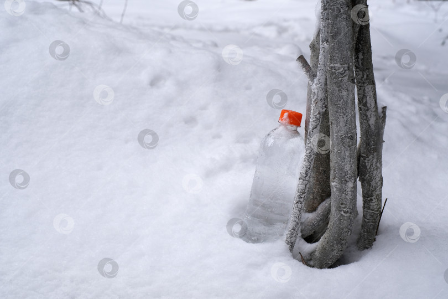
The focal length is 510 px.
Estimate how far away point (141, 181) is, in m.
0.929
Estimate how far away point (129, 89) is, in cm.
107.5
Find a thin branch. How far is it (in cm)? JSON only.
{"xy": [380, 216], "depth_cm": 81.1}
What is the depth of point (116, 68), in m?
1.105
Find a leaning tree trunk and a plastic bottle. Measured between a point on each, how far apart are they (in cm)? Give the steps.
Leaning tree trunk: pixel (369, 139), depth ≈ 77.9 cm
Plastic bottle: pixel (275, 180), depth ≈ 92.6 cm
Offset in the image plane ≈ 14.9 cm
Depth offset = 92.6 - 77.9 = 14.7 cm
Straight-line distance = √(offset in the image plane² + depth offset²) = √(14.9² + 14.7²) = 20.9 cm
